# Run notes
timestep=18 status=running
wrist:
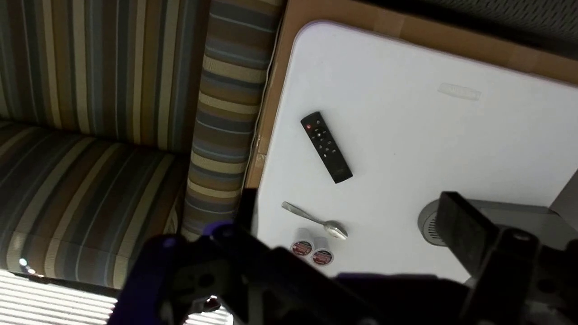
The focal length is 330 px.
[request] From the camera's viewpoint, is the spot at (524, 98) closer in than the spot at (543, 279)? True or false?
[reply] False
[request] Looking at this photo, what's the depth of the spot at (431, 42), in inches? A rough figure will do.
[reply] 23 in
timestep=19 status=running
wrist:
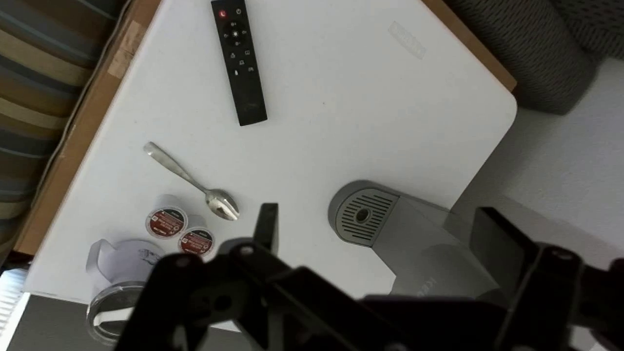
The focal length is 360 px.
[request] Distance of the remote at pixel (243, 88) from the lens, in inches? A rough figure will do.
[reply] 18 in
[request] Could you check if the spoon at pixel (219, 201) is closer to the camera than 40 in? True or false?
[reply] True
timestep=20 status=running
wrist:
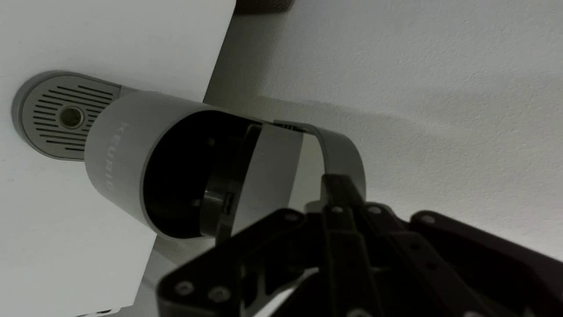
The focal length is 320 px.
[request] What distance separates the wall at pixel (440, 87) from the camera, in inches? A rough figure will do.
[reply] 23 in
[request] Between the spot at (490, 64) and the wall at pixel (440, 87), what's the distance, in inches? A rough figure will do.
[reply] 3 in
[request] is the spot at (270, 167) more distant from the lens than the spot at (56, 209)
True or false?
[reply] False
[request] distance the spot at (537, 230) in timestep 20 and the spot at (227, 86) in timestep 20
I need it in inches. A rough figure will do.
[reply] 29 in
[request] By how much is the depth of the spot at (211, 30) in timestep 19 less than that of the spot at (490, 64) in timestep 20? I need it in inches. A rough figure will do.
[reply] 5 in
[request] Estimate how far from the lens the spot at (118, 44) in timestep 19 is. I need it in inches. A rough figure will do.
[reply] 16 in
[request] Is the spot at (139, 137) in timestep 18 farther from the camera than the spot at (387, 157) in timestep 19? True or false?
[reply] True
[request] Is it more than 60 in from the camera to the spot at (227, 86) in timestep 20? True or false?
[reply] False
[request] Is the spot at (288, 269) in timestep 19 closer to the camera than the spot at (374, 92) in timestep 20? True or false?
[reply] True
